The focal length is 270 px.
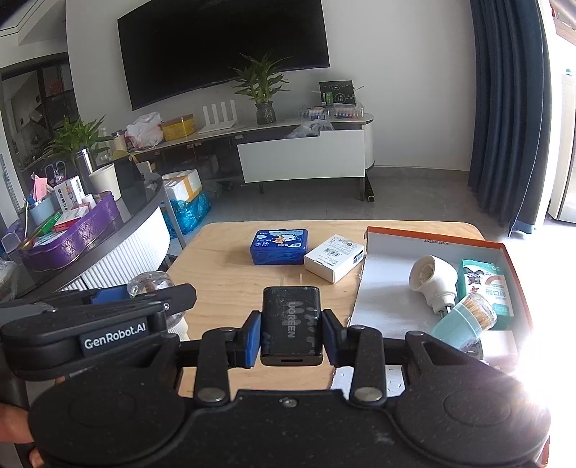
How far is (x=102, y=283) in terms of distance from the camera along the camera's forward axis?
1.732 ft

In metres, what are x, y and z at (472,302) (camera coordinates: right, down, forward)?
(0.186, 0.050, 0.226)

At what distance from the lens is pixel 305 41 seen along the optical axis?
1.111 metres

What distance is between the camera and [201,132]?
142.2 cm

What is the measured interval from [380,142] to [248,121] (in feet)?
2.611

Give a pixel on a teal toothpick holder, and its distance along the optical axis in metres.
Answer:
[464, 320], 0.218 metres

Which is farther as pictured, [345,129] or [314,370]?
[345,129]

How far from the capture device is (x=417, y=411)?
4.7 cm

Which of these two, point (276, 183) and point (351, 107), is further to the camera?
point (276, 183)

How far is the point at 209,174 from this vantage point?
1.454m

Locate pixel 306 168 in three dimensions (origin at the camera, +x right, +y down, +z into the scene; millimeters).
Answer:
(75, -392, 1201)

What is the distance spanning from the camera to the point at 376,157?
1524 millimetres

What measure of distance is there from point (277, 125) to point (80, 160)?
90.4 cm

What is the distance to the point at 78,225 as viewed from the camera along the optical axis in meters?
0.419

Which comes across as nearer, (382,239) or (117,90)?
(382,239)

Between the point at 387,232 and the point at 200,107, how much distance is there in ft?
5.099

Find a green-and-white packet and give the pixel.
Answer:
(486, 292)

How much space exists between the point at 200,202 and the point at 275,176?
45.0cm

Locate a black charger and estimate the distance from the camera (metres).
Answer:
(291, 322), 0.125 metres

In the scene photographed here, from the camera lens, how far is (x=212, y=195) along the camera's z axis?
5.230 ft
